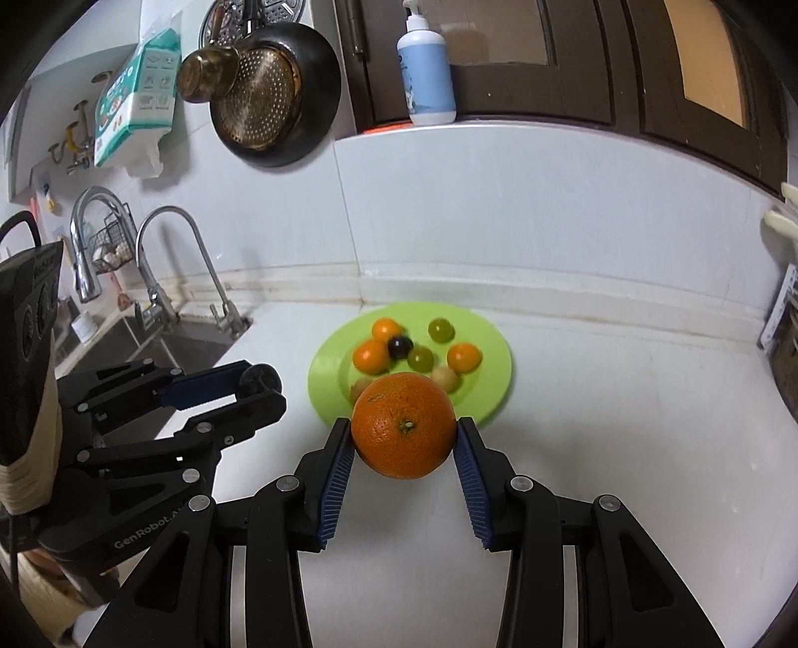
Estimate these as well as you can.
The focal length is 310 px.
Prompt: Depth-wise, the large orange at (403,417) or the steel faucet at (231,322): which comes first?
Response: the large orange

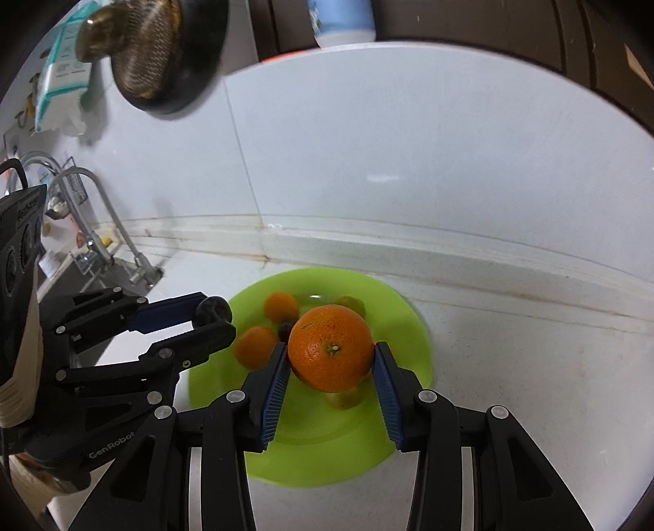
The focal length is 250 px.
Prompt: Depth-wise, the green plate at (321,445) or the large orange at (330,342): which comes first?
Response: the large orange

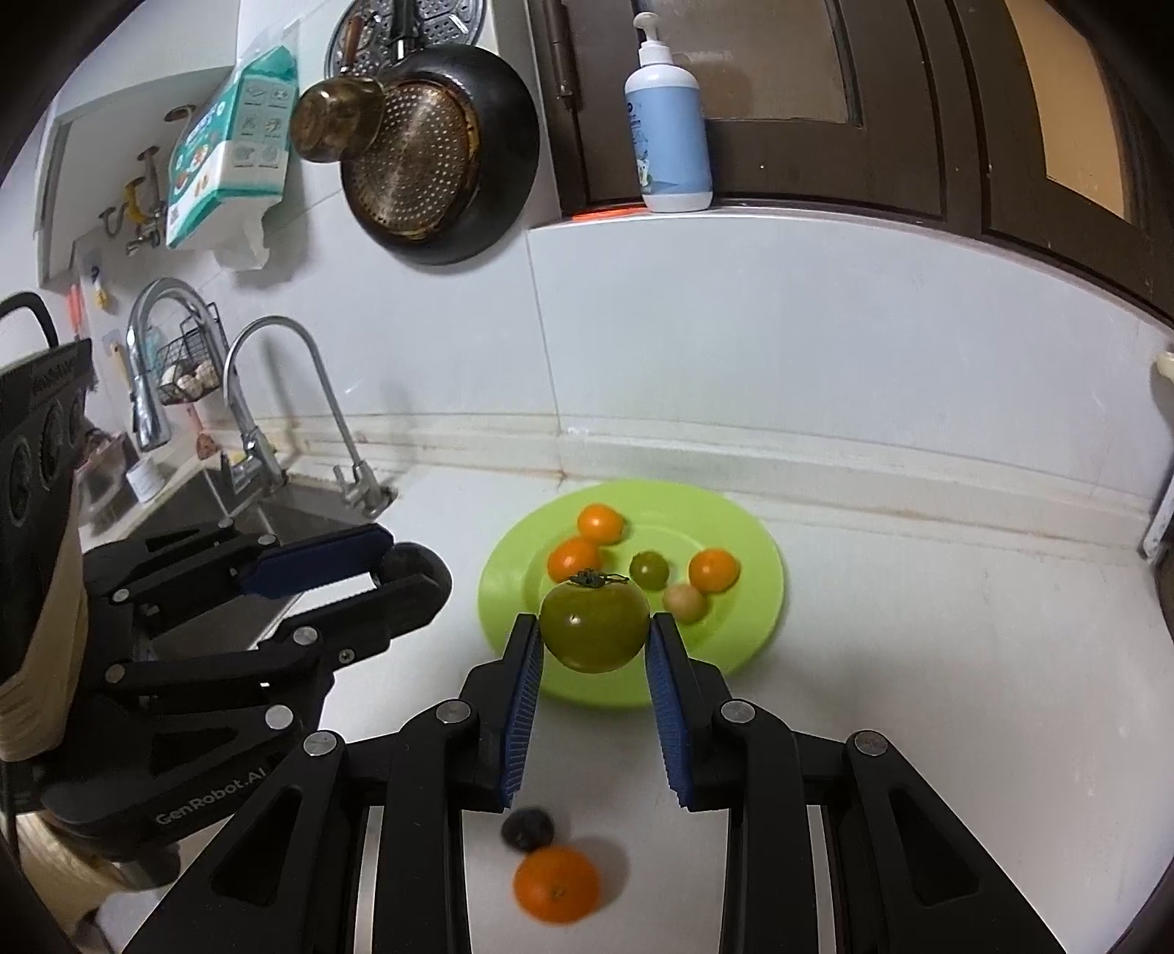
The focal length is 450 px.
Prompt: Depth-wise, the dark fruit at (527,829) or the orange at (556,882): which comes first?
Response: the orange

